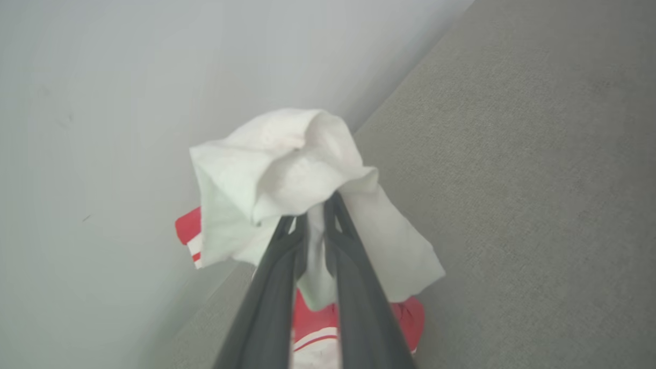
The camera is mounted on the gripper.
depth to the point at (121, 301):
44.1 cm
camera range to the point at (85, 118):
27.4 cm
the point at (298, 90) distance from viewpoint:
44.2 cm
